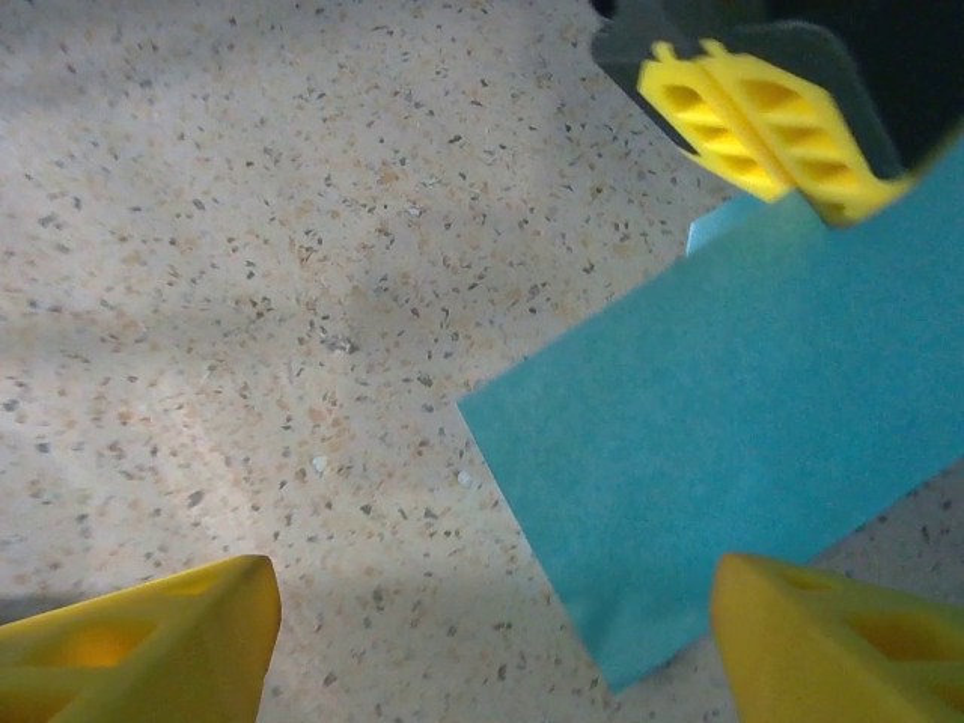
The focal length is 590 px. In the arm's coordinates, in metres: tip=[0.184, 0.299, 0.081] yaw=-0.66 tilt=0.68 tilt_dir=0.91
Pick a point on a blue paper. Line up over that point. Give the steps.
Blue paper: at (768, 392)
Spot straight below the gripper: (492, 550)
Offset right in the picture ≈ 0.056 m
Offset up in the picture ≈ 0.034 m
Picture right, in the arm's axes = (cos(yaw), sin(yaw)) = (cos(-0.66), sin(-0.66)) = (0.790, -0.613)
Picture up, in the arm's axes = (-sin(yaw), cos(yaw)) = (0.613, 0.790)
Move = offset right × picture right + offset up × picture up = 0.056 × (0.790, -0.613) + 0.034 × (0.613, 0.790) = (0.065, -0.007) m
Target = tip + move = (0.184, 0.299) + (0.065, -0.007) = (0.249, 0.292) m
Length of the move = √(0.065² + (-0.007)²) = 0.065 m
Lined up to begin with (within 0.02 m)? 0.065 ≥ 0.02, so no
